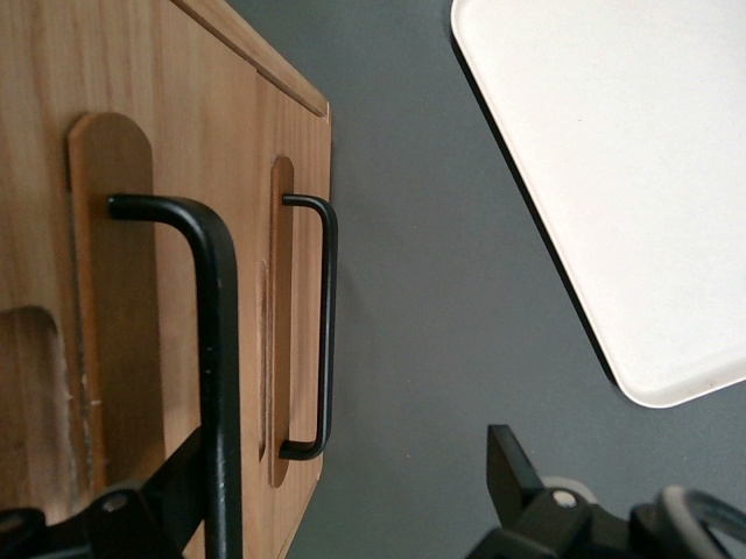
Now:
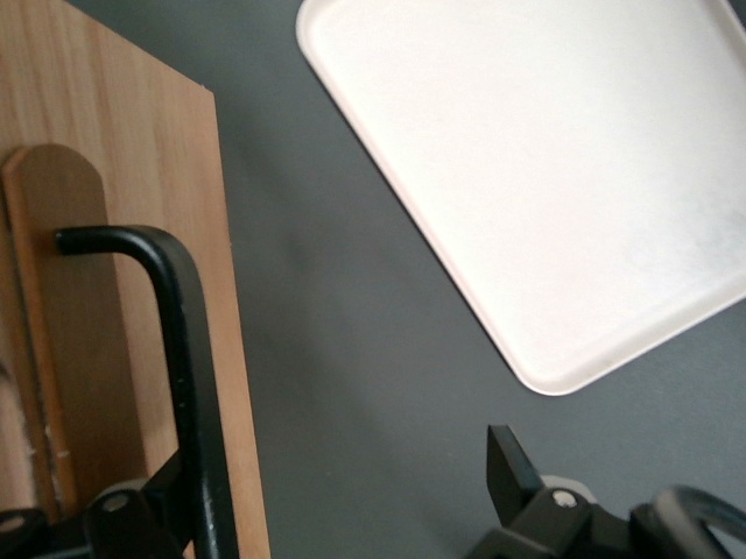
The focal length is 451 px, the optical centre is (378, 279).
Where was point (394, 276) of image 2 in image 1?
[506, 270]
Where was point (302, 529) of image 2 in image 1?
[372, 506]
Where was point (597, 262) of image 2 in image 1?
[717, 281]
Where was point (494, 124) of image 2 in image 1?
[635, 130]
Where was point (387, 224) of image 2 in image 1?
[508, 217]
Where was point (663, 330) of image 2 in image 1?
out of view
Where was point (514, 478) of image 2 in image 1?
on the gripper
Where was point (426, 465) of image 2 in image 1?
hidden
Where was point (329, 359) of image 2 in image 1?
[426, 344]
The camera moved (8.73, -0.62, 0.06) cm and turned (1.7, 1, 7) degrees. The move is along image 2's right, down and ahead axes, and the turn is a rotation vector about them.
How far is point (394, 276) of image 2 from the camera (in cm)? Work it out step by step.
Match in image 1: (506, 270)
Lens distortion: small
With the camera's turn undone = (506, 270) rotated by (-1.7, -1, -7) degrees = (496, 268)
Parallax in x = 496 - 394 = 102 px
Pixels from centre = 496 - 378 = 118 px
Depth = (focal length * move right - pixels from centre * move ahead) / parallax = (451 * 8.73 - 118 * 0.06) / 102 = (3937.23 - 7.08) / 102 = 3930.15 / 102 = 38.5 cm
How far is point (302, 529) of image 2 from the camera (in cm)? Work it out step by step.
Match in image 1: (372, 506)
Lens distortion: small
With the camera's turn undone = (372, 506) rotated by (-1.7, -1, -7) degrees = (393, 522)
Parallax in x = 393 - 302 = 91 px
Pixels from centre = 393 - 378 = 15 px
Depth = (focal length * move right - pixels from centre * move ahead) / parallax = (451 * 8.73 - 15 * 0.06) / 91 = (3937.23 - 0.9) / 91 = 3936.33 / 91 = 43.3 cm
